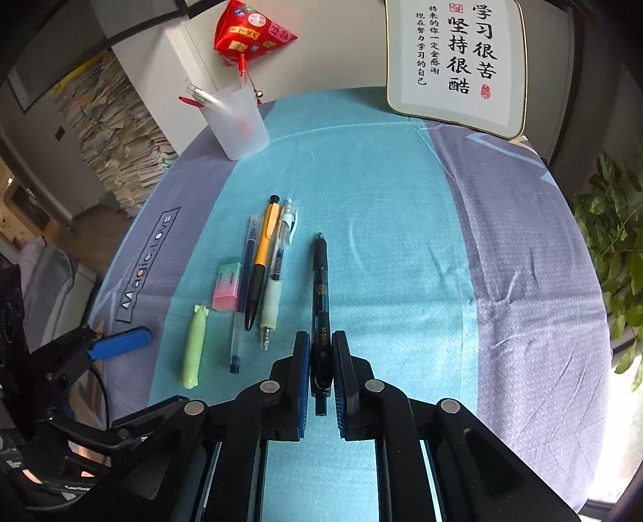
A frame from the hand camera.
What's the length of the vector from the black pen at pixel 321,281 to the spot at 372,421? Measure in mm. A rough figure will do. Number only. 99
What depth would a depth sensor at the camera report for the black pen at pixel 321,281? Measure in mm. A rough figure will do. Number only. 156
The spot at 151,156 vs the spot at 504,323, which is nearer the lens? spot at 504,323
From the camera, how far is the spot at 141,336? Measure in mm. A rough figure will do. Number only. 156
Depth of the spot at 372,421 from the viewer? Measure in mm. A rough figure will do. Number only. 68
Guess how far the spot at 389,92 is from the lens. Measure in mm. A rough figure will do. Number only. 262
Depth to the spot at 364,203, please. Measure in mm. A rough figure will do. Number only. 208
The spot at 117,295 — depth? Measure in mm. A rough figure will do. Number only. 233
